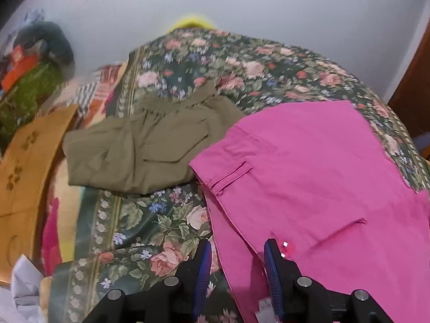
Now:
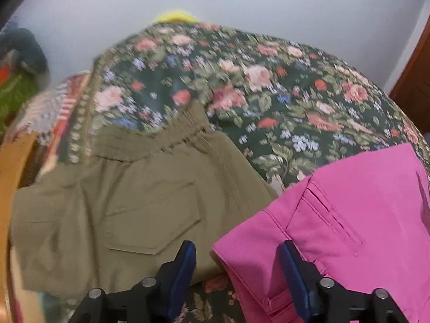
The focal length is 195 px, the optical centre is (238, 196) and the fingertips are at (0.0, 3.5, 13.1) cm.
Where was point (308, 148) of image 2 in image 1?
[273, 102]
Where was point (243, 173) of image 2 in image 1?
[234, 112]
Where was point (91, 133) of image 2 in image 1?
[134, 99]
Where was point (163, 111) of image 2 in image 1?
[186, 89]
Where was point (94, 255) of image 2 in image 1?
[134, 162]
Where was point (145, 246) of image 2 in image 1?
[169, 157]
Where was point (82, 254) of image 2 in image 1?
[125, 161]
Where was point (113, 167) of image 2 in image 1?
[152, 117]
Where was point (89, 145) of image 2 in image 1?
[132, 106]
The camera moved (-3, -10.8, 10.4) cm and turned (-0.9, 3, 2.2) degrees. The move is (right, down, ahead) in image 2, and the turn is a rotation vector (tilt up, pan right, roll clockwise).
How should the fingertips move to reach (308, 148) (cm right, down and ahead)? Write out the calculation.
Match in image 1: (273, 102)
Lens distortion: too large to triangulate
Depth by eye: about 17.4 cm
Right of the camera: about 6.7 cm
Down from the camera: about -4.5 cm
From the fingertips = (right, down, depth) - fingertips = (6.7, -4.5, 17.4) - (0.0, 3.5, 13.1) = (6.7, -8.0, 4.3) cm
Between the fingers? no
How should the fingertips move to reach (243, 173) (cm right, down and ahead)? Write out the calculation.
Match in image 1: (234, 112)
Lens distortion: too large to triangulate
Depth by eye: about 16.2 cm
Right of the camera = (x - centre x) * depth / focal length = (243 - 238) * 16.2 / 195 = 0.4 cm
Down from the camera = (y - centre y) * depth / focal length = (173 - 196) * 16.2 / 195 = -1.9 cm
From the fingertips = (right, down, depth) - fingertips = (0.4, -1.9, 16.2) - (0.0, 3.5, 13.1) = (0.4, -5.4, 3.1) cm
Between the fingers? no
